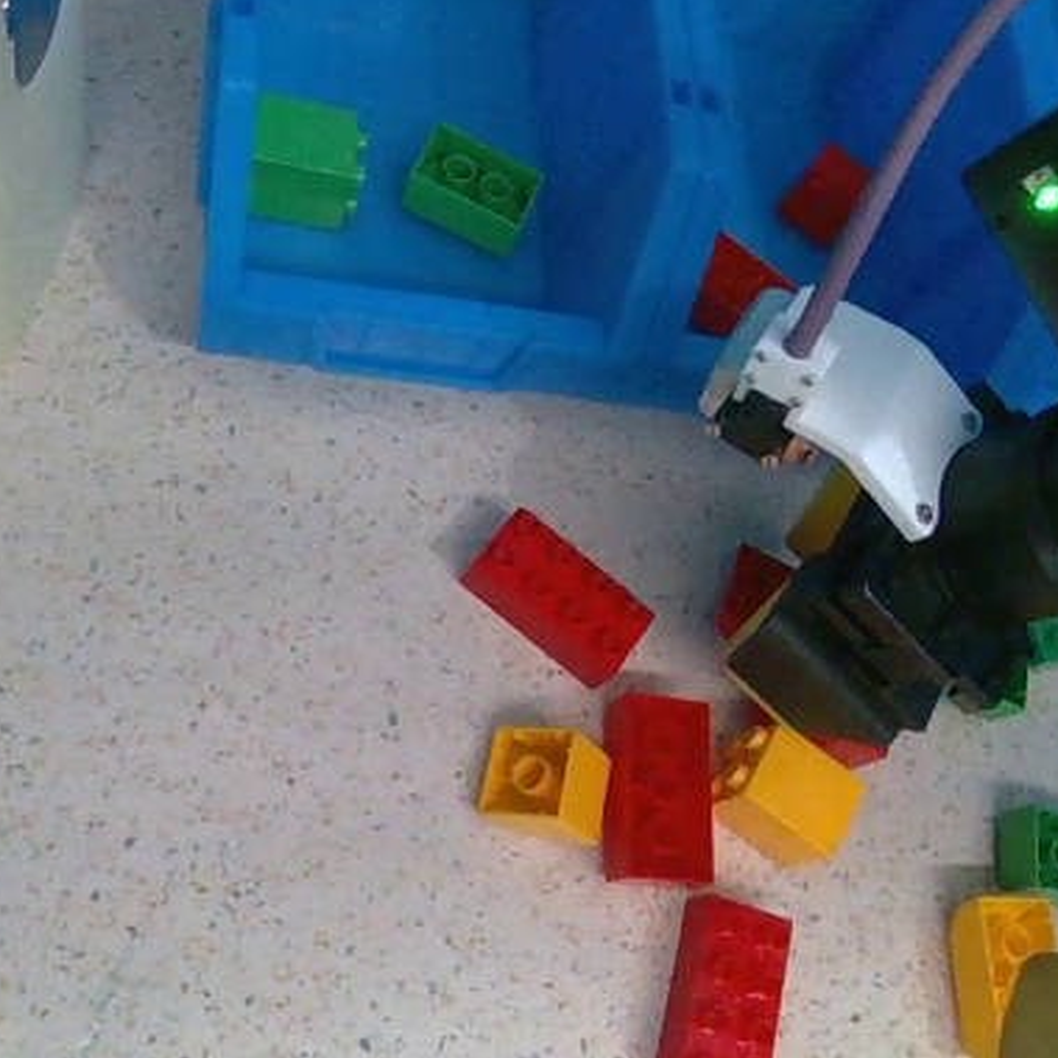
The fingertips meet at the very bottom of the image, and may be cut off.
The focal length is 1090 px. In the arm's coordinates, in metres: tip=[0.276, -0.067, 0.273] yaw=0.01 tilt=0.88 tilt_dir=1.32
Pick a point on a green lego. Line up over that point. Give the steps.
Green lego: pixel (467, 188)
Going straight down, the gripper lands at: (211, 1023)
Error right in the image ≈ 0.074 m
Error up in the image ≈ 0.313 m
Image right, in the arm's axes = (cos(yaw), sin(yaw)) = (cos(0.01), sin(0.01)) = (1.000, 0.010)
Image up, in the arm's axes = (-sin(yaw), cos(yaw)) = (-0.010, 1.000)
Move = error right × image right + error up × image up = 0.074 × (1.000, 0.010) + 0.313 × (-0.010, 1.000) = (0.071, 0.314) m
New position = tip + move = (0.276, -0.067) + (0.071, 0.314) = (0.347, 0.247) m
Length of the move = √(0.071² + 0.314²) = 0.322 m
Lined up already (within 0.02 m)? 0.322 ≥ 0.02, so no
